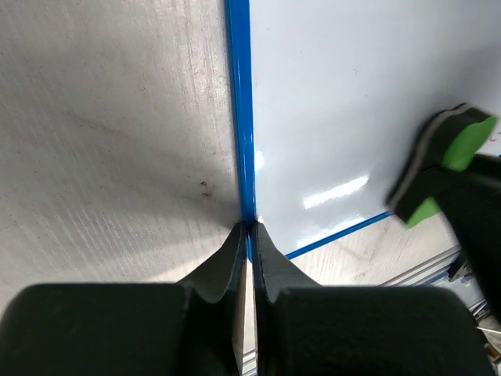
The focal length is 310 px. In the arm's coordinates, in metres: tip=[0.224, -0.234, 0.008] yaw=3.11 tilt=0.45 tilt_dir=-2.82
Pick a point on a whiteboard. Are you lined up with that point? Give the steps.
Whiteboard: at (350, 74)
Where the gripper would land: (237, 224)
Error right in the picture ≈ 0.048 m
Error up in the picture ≈ 0.068 m
Picture right, in the arm's axes = (cos(yaw), sin(yaw)) = (cos(3.11), sin(3.11)) = (-1.000, 0.032)
Picture up, in the arm's axes = (-sin(yaw), cos(yaw)) = (-0.032, -1.000)
Move = error right × picture right + error up × picture up = 0.048 × (-1.000, 0.032) + 0.068 × (-0.032, -1.000) = (-0.050, -0.066) m
Target = tip + move = (0.224, -0.234) + (-0.050, -0.066) = (0.174, -0.300) m
Length of the move = √((-0.050)² + (-0.066)²) = 0.083 m
Lined up (within 0.02 m)? 0.083 ≥ 0.02, so no
